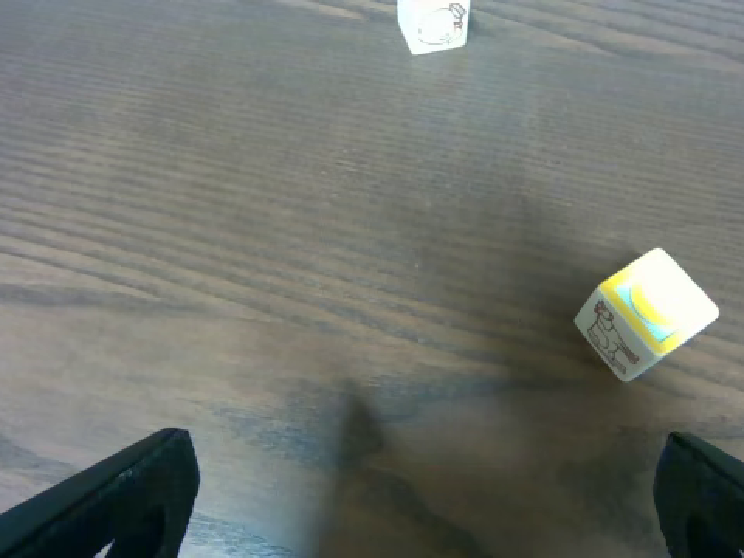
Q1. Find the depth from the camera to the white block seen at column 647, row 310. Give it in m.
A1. It's about 0.163 metres away.

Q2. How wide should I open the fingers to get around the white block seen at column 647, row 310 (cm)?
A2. Roughly 4.0 centimetres.

